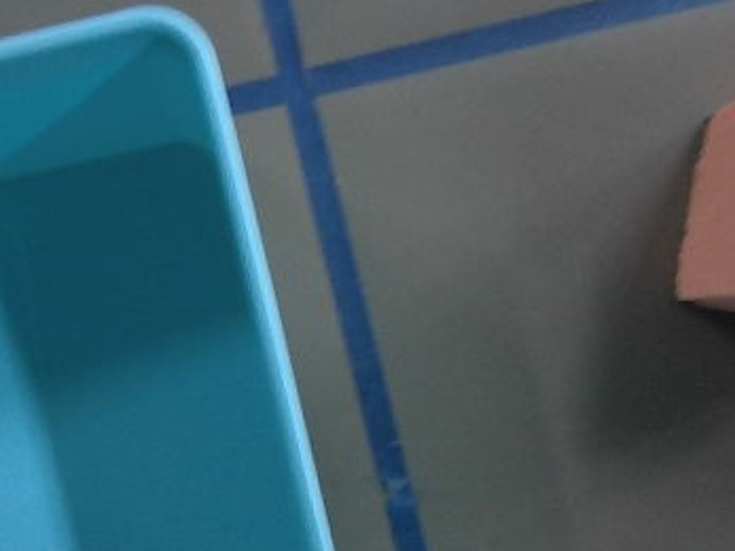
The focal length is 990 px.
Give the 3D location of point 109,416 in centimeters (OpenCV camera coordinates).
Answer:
(-8.3, 4.5, 31.2)

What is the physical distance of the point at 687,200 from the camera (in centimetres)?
32.6

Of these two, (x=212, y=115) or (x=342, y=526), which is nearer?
(x=212, y=115)

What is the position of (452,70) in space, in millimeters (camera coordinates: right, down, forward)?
(27, -66, 324)

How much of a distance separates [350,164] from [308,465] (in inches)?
5.07

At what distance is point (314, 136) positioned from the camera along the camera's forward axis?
1.053ft

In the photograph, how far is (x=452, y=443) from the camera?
32.0cm

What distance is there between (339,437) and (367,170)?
0.09m

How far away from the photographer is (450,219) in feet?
1.06

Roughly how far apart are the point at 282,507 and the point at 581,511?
0.10 metres

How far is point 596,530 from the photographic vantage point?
321mm

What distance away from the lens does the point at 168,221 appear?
12.43 inches

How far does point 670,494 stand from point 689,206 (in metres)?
0.09

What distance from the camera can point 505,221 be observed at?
32.3 cm

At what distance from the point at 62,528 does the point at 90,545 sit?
0.01 m

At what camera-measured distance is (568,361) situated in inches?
12.70

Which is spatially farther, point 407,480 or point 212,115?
point 407,480

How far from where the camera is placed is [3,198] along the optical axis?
31.3 centimetres

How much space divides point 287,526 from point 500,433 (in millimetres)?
75

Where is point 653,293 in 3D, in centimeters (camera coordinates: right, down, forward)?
(9.2, 0.6, 32.5)

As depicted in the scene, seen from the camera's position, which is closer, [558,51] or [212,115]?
[212,115]
